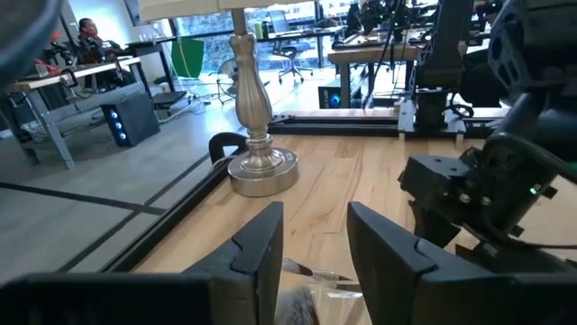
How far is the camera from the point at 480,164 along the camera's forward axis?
21.2 cm

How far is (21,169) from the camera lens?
297.7 centimetres

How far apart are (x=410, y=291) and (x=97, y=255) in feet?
6.543

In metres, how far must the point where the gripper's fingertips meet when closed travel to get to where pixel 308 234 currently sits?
0.288

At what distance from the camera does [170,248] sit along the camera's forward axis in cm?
39.7

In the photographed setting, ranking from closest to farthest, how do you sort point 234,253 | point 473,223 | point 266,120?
point 234,253 → point 473,223 → point 266,120

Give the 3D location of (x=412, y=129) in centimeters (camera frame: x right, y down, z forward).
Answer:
(24.7, -7.2, 58.9)

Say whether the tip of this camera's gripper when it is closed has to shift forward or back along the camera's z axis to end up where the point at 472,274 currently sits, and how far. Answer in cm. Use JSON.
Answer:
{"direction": "back", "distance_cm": 5.3}

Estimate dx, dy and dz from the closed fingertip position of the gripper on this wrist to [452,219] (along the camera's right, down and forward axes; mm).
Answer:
(124, 26, 131)

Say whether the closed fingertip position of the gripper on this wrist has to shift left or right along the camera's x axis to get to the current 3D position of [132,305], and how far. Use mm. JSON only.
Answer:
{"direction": "left", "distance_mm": 30}

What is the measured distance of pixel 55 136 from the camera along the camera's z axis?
2.821 metres

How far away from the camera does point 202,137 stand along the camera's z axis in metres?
3.121

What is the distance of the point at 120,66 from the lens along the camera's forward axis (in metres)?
3.199

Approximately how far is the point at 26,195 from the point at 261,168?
2912 mm

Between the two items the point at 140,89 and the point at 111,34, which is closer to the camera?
the point at 140,89

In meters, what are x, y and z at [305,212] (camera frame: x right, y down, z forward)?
(0.022, 0.069, 0.430)

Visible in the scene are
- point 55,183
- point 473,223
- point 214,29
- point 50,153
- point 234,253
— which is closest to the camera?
point 234,253

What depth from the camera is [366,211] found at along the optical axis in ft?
0.313

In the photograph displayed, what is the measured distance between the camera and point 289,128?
70.5 centimetres

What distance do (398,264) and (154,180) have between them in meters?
2.582

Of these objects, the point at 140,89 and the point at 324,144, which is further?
the point at 140,89

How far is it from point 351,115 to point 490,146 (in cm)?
55.6

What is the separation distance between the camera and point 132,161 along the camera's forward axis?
2788mm

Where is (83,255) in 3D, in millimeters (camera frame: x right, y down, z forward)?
(-1181, 517, 1649)

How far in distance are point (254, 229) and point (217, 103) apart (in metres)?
4.423

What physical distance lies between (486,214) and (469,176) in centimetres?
3.1

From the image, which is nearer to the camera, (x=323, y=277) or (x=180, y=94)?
(x=323, y=277)
